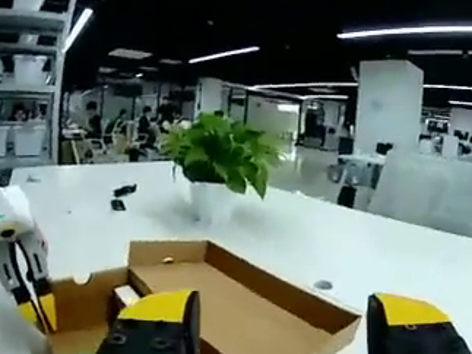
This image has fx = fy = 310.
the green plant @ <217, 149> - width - 0.193m
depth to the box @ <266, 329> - 0.328m
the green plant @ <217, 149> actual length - 0.351m
